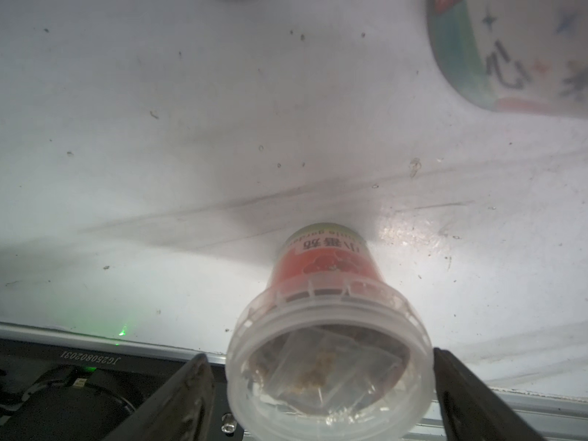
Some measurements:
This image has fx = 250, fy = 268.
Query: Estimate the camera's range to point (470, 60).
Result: 9.2 centimeters
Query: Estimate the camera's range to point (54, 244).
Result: 14.0 centimeters
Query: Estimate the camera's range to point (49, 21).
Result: 9.9 centimeters
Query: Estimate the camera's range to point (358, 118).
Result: 10.4 centimeters
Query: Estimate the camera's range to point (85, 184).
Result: 12.4 centimeters
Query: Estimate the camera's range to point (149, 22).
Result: 9.6 centimeters
